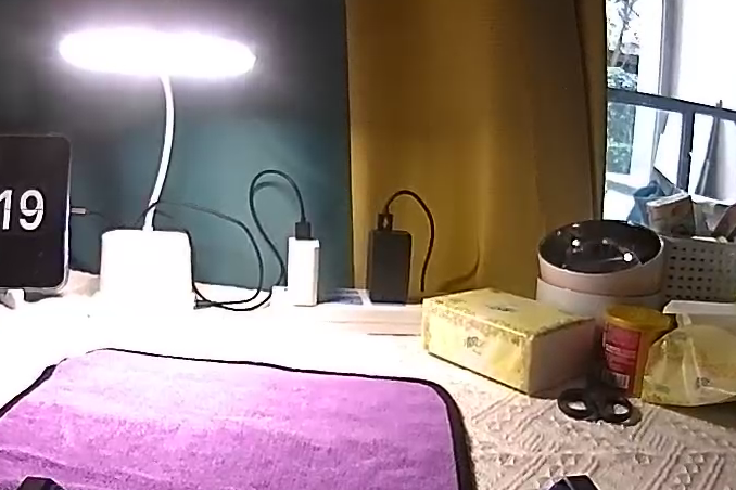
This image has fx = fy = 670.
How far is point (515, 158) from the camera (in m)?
0.635
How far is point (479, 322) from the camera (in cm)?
52.9
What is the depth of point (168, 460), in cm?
37.7
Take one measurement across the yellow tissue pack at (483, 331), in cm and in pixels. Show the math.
Actual span ≈ 15.2 cm
Edge pixels: (422, 311), (590, 366)
Span in the image = √((590 - 422)² + (366 - 311)²) = 177 px
